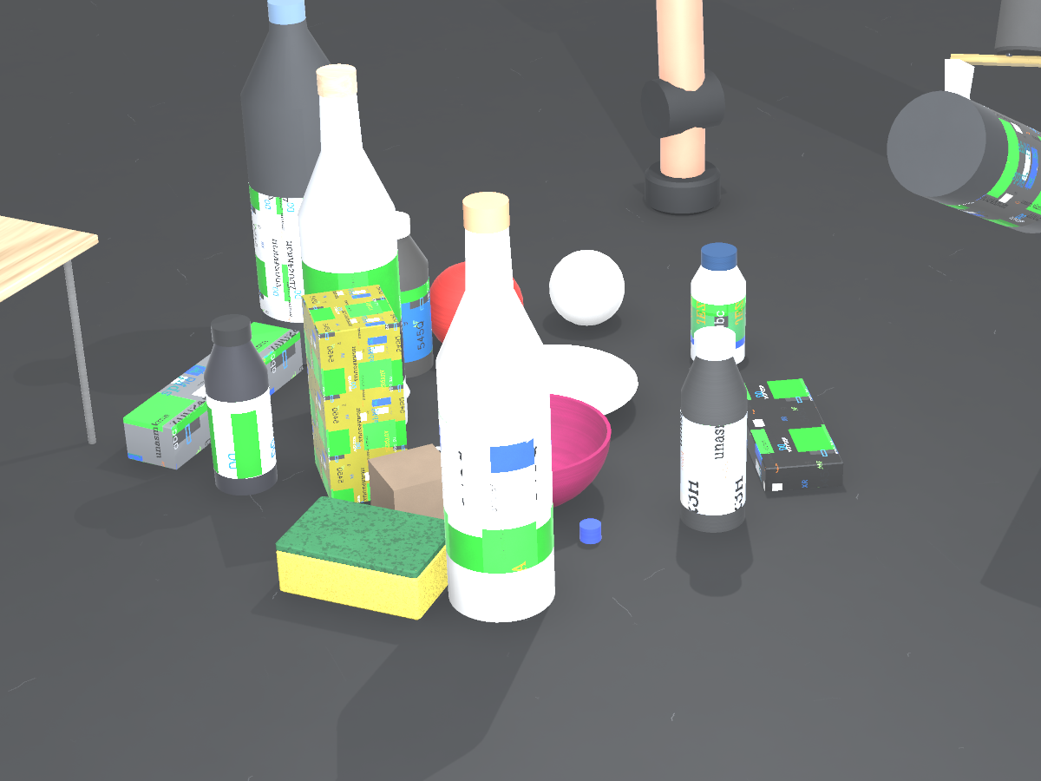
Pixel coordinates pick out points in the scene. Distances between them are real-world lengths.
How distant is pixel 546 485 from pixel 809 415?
321 mm

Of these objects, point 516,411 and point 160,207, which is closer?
point 516,411

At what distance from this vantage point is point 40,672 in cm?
147.3

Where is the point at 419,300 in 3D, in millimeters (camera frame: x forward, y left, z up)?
(1820, 85, 75)

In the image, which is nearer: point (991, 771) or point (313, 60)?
point (991, 771)

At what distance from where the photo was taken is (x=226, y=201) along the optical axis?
2207mm

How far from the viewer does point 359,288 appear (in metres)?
1.657

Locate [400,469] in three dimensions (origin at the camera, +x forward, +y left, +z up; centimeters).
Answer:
(160.0, 8.9, -5.9)

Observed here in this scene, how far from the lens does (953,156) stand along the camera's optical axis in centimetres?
153.1

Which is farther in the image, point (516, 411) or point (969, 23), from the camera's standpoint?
point (969, 23)

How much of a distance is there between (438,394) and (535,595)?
0.163 metres

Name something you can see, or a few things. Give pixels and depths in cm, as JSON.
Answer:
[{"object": "sponge", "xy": [364, 557], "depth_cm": 151.4}]

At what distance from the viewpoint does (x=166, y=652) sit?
1.490 metres

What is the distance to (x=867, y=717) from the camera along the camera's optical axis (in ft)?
4.591

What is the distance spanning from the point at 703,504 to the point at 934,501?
18.2 centimetres

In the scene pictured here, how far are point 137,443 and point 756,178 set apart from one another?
782 millimetres

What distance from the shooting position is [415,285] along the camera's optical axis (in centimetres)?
181.1

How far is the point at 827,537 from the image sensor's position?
1.596 meters
